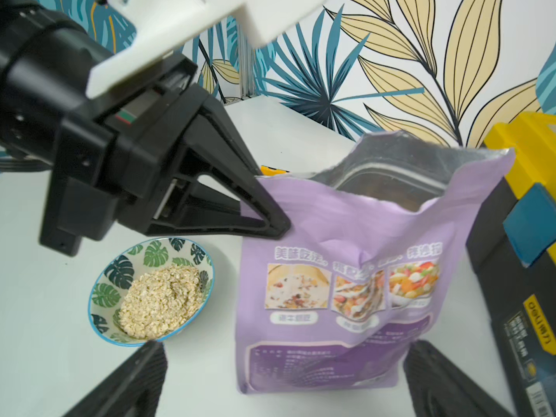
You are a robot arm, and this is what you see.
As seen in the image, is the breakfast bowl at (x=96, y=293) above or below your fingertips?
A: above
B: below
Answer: A
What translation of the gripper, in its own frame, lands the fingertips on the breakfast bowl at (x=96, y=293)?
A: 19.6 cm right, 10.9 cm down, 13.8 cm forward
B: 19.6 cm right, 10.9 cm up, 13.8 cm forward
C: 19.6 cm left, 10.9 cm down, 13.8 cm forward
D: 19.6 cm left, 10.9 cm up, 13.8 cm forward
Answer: C
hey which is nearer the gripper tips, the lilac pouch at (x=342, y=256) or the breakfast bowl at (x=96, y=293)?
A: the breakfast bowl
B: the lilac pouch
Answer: B
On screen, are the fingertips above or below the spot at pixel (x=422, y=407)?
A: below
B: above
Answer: B
